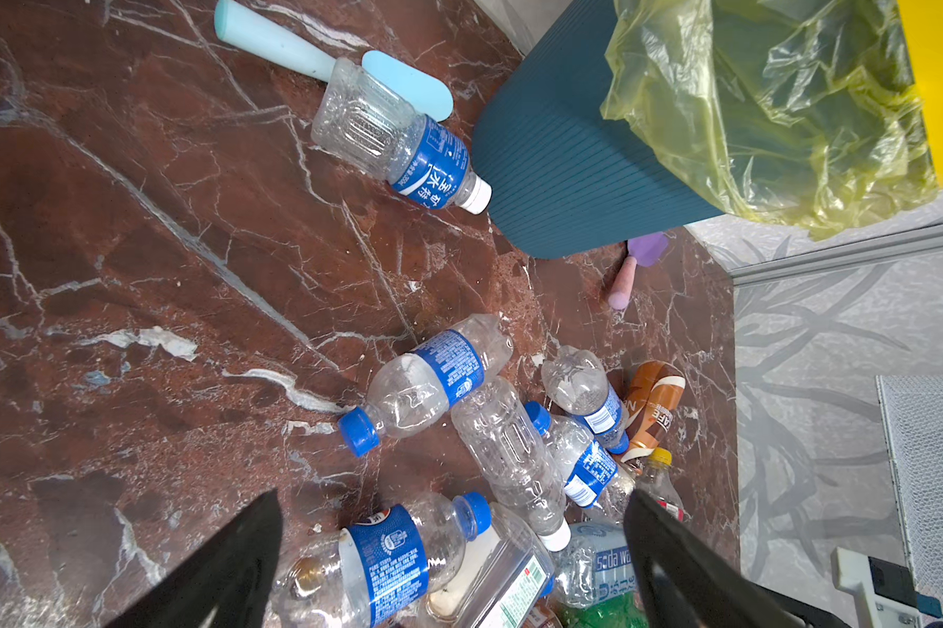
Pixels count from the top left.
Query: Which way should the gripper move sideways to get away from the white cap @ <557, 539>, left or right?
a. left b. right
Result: a.
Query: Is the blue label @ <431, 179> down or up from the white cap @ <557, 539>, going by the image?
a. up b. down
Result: a.
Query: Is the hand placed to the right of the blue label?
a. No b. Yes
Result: b.
